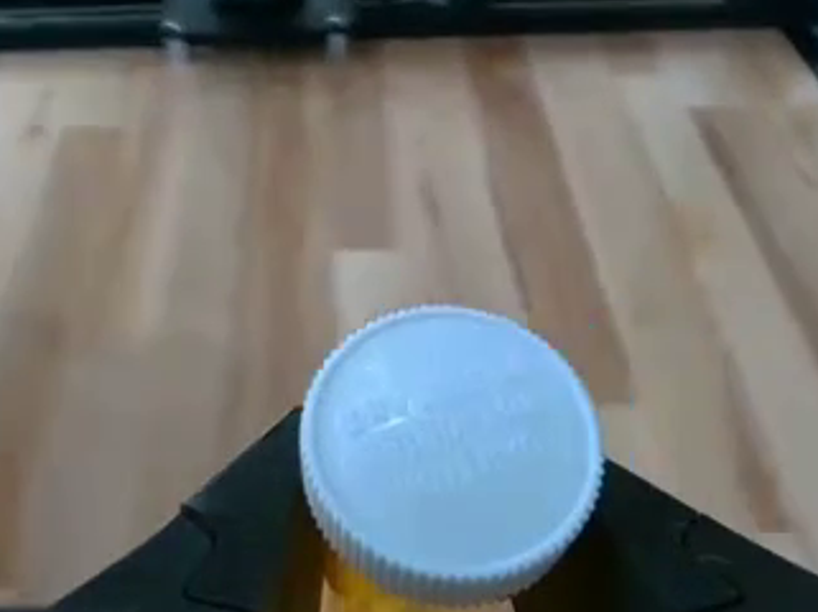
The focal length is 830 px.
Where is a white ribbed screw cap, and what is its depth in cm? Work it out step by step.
Pixel: (449, 465)
Opposite edges: (327, 357), (566, 545)
Size in pixels = √((566 - 327)² + (545 - 357)²) = 304 px
Physical size ≈ 2.7 cm
Distance = focal length · physical size / size in pixels = 830 · 2.7 / 304 = 7.4 cm
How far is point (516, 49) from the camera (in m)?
0.561
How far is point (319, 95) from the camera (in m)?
0.528
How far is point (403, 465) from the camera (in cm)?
7.4
